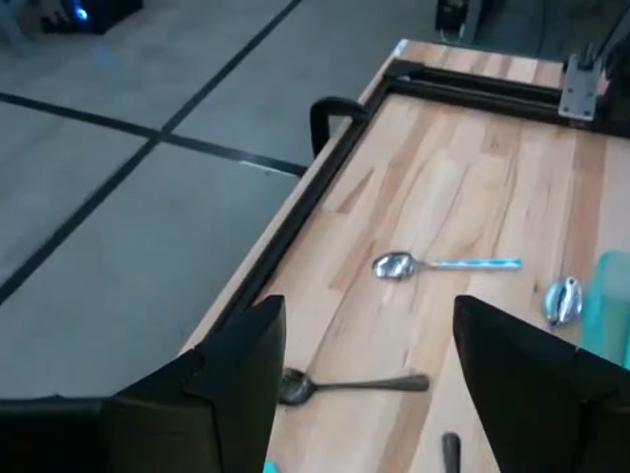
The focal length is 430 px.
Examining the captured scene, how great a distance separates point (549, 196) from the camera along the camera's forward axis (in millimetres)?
569

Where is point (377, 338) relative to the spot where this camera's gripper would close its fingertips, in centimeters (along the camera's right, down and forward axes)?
(5.5, 9.2, 35.7)

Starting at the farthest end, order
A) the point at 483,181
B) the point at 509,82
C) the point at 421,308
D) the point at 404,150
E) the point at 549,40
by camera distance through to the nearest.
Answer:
the point at 549,40 → the point at 509,82 → the point at 404,150 → the point at 483,181 → the point at 421,308

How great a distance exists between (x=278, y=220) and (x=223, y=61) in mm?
2263

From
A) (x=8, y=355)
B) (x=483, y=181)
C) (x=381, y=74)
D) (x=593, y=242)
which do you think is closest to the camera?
(x=593, y=242)

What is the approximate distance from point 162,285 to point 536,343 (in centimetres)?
159.7

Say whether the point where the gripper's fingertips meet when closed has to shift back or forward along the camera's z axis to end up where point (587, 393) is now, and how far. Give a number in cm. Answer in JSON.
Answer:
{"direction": "back", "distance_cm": 5.1}

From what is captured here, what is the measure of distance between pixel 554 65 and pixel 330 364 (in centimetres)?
68.5

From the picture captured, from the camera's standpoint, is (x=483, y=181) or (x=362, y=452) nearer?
(x=362, y=452)

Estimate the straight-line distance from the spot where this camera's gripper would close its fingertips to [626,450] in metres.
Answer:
0.06

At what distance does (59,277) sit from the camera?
1624mm

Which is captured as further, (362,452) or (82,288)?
(82,288)

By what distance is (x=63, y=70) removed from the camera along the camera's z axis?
103.60 inches

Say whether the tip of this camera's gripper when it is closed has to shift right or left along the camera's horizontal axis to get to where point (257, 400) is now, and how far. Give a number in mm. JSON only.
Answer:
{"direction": "left", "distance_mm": 25}

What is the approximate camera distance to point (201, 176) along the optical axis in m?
1.90

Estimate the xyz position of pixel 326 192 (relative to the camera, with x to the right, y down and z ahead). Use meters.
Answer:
(0.017, -0.063, 0.613)

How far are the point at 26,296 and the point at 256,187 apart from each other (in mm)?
948

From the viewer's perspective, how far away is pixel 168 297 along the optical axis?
4.967 feet

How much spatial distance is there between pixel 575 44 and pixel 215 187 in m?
1.93

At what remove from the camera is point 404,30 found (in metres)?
2.59

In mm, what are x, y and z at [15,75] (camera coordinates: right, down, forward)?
(-1825, -979, 2644)

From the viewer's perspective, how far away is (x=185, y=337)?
140.8 cm

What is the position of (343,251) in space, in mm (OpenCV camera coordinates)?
(36, 19, 544)

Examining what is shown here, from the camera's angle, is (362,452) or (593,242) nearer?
(362,452)

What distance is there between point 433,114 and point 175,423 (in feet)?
2.38

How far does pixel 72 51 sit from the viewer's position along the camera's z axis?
2.77 meters

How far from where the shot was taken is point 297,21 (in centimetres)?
277.3
